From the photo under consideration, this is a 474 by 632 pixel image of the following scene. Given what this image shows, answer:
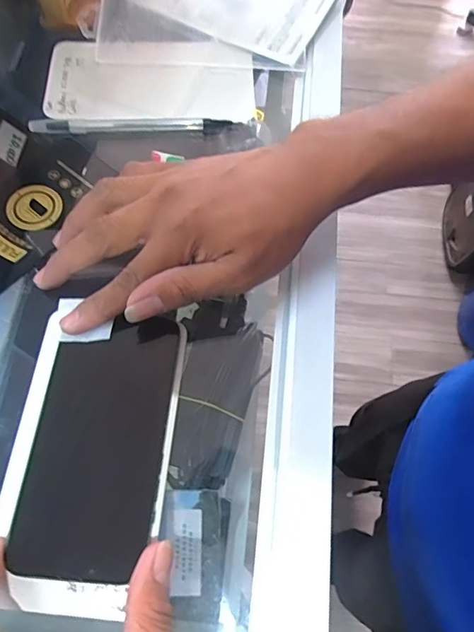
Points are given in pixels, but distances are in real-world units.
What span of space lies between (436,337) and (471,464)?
1.248 m

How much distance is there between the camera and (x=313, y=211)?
0.906 feet

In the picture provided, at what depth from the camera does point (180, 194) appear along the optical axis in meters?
0.264

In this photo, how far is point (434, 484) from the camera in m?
0.341

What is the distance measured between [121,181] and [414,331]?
134.0 centimetres

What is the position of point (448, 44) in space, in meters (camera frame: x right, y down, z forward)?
(0.877, -1.126, 1.941)

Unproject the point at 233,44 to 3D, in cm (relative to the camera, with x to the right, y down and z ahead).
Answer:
(-0.3, -22.5, 38.9)

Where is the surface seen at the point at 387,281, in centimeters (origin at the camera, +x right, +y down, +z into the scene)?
(48.7, -11.1, 151.8)

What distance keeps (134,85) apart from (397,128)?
0.702 feet

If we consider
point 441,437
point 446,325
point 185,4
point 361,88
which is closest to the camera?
point 441,437

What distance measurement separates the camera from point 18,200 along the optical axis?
1.064 ft

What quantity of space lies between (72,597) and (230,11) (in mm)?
441

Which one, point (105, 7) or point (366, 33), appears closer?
point (105, 7)

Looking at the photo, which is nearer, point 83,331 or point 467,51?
point 83,331

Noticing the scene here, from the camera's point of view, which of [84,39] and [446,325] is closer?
[84,39]

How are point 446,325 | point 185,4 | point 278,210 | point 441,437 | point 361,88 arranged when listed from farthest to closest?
point 361,88 → point 446,325 → point 185,4 → point 441,437 → point 278,210

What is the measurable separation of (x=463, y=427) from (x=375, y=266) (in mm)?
1257

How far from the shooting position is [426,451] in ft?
1.212

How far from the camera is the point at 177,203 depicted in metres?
0.261

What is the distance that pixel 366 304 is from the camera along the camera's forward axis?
58.85 inches

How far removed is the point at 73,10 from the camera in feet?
1.245

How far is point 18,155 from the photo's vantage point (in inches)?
16.57
